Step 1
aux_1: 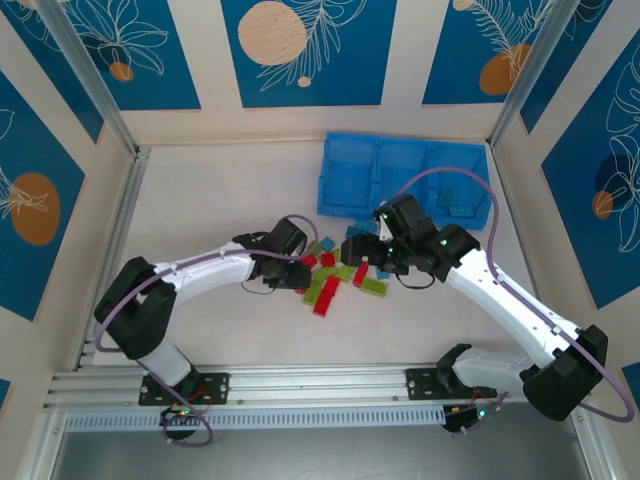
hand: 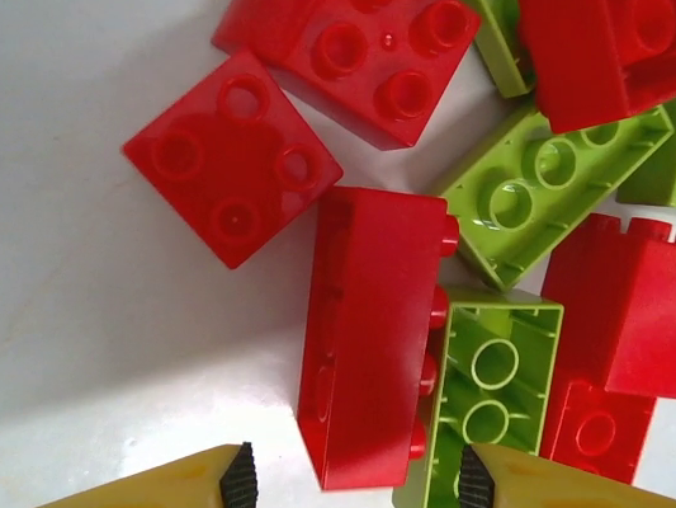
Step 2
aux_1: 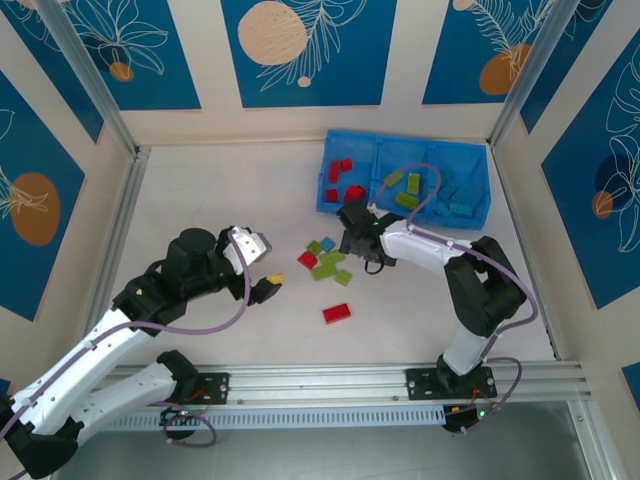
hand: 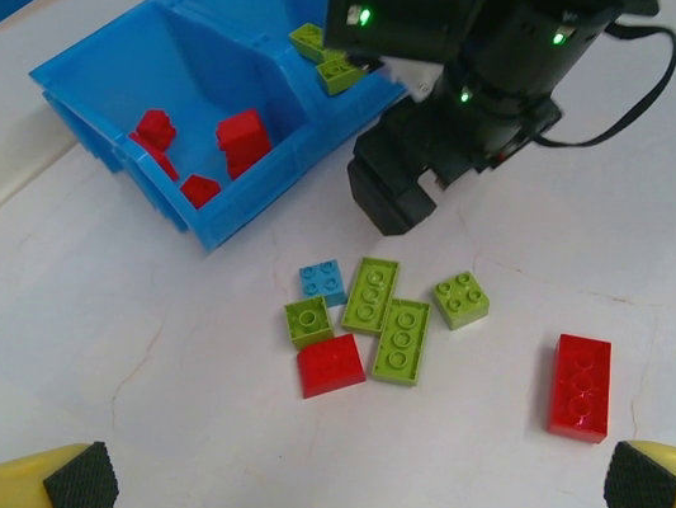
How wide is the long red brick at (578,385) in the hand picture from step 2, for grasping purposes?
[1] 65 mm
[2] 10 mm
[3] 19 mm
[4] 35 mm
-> [4]
